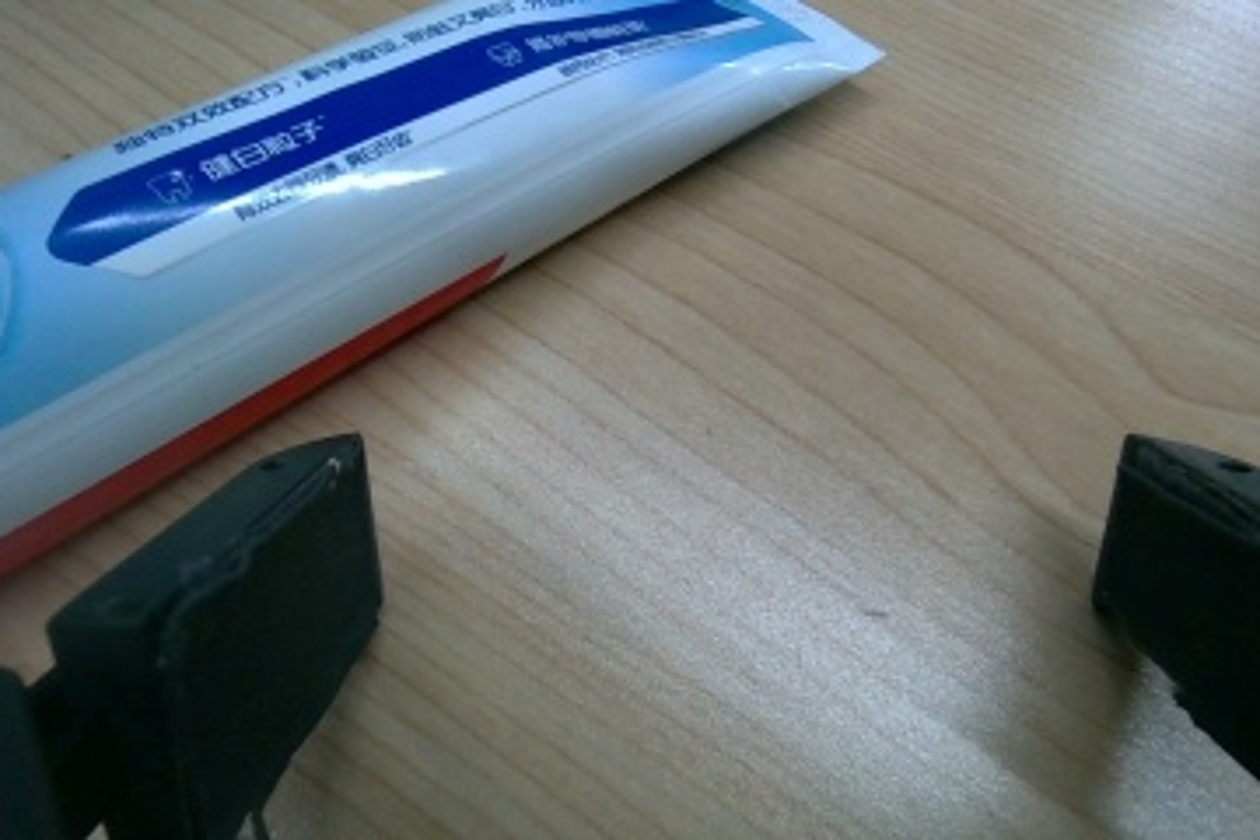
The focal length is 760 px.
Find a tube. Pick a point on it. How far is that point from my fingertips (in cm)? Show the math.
Where the fingertips would meet: at (726, 478), depth ≈ 11.2 cm
Tube: at (281, 211), depth ≈ 9.3 cm
Forward = object depth - fingertip depth = 9.3 - 11.2 = -1.9 cm
Right of the fingertips ≈ -5.6 cm
Down from the fingertips ≈ -3.4 cm
Distance = √(forward² + right² + down²) = √((-1.9)² + (-5.6)² + (-3.4)²) = 6.8 cm
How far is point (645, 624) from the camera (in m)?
0.097
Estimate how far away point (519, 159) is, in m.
0.105
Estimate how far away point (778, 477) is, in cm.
10.6
